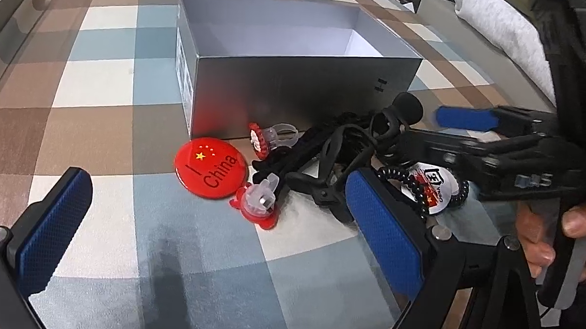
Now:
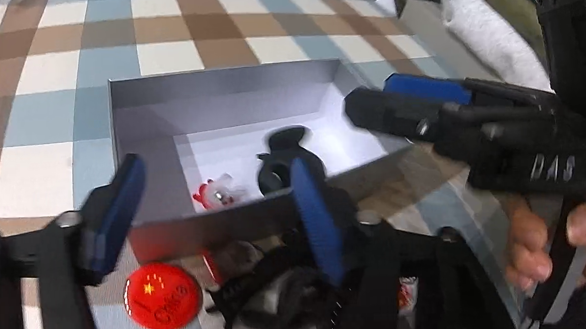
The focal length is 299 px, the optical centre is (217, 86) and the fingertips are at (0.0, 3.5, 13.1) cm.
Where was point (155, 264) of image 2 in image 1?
[208, 138]
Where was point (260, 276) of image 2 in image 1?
[302, 148]
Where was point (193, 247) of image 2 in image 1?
[242, 123]
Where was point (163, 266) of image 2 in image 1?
[214, 140]
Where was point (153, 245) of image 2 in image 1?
[206, 116]
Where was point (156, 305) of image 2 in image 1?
[206, 170]
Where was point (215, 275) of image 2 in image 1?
[261, 146]
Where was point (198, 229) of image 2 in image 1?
[248, 90]
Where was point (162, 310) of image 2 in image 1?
[211, 175]
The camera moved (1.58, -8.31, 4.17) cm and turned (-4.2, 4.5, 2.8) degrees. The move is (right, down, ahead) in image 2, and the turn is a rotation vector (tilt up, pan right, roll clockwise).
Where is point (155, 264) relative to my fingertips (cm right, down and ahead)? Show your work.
In image 1: (208, 138)
Lens distortion: too large to triangulate
Estimated depth ≈ 14.8 cm
Right of the camera ≈ -3.6 cm
Down from the camera ≈ 10.3 cm
Offset = (right, down, depth) - fingertips = (-3.6, 10.3, 14.8) - (0.0, 3.5, 13.1) = (-3.6, 6.8, 1.7) cm
Would closing now pinch that exact spot? no
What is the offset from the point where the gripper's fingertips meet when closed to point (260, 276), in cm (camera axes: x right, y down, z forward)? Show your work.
In image 1: (302, 148)
Lens distortion: too large to triangulate
Estimated depth ≈ 14.2 cm
Right of the camera ≈ 2.4 cm
Down from the camera ≈ 10.7 cm
Offset = (right, down, depth) - fingertips = (2.4, 10.7, 14.2) - (0.0, 3.5, 13.1) = (2.4, 7.2, 1.1) cm
Would closing now pinch that exact spot? no
